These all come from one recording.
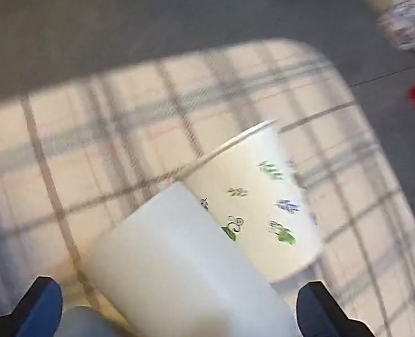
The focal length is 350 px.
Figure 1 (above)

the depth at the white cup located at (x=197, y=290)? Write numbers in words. fourteen centimetres
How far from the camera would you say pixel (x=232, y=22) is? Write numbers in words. one hundred four centimetres
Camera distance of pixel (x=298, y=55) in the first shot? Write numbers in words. thirty-two centimetres
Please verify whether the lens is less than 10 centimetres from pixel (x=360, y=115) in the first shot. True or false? false
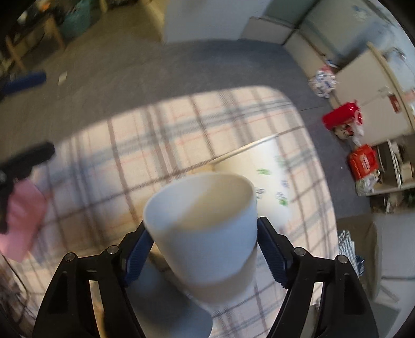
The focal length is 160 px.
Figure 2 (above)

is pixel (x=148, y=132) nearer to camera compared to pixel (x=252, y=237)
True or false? false
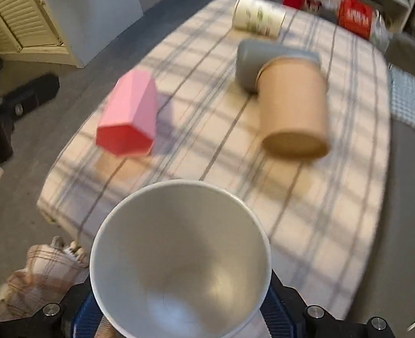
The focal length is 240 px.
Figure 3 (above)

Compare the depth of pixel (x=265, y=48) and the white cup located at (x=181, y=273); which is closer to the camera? the white cup located at (x=181, y=273)
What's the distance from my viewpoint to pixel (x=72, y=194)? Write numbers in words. twenty-five centimetres
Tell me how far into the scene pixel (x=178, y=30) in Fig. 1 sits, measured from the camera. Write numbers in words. ninety-six centimetres
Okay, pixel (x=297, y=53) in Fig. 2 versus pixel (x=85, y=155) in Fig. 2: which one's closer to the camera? pixel (x=85, y=155) in Fig. 2
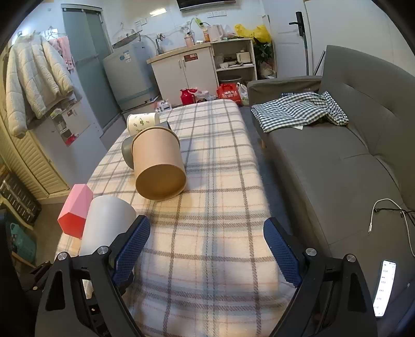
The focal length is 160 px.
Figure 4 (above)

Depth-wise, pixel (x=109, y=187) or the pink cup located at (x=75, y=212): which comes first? the pink cup located at (x=75, y=212)
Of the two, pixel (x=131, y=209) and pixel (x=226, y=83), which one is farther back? pixel (x=226, y=83)
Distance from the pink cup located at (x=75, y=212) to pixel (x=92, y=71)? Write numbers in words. one hundred ninety-one centimetres
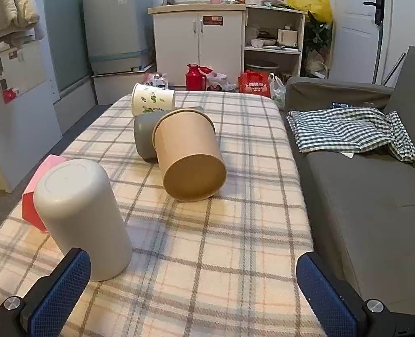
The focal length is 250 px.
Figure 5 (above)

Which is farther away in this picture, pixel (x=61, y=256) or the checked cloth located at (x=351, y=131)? the checked cloth located at (x=351, y=131)
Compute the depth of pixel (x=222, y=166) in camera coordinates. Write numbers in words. twenty-seven centimetres
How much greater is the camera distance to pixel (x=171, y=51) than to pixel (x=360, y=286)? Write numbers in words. one hundred forty-two centimetres
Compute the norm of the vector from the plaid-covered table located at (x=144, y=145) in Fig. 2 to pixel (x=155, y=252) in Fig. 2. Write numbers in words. twelve centimetres
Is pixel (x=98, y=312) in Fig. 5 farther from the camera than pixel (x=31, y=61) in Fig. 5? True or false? false
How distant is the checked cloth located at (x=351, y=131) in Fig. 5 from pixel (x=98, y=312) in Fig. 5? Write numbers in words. ninety-four centimetres
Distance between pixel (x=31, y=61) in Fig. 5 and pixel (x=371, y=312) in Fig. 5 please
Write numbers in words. one hundred sixty-nine centimetres
